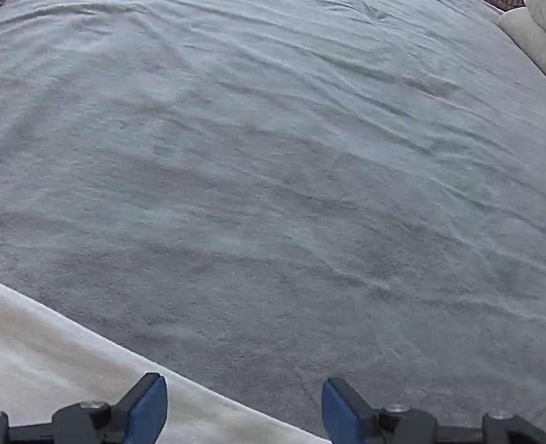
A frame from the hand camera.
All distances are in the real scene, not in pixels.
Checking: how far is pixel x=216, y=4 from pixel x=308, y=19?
They're about 12.0 centimeters apart.
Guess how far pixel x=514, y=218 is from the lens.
I'd say 37.2 centimeters.
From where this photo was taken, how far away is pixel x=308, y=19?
Looks like 55.3 centimeters.
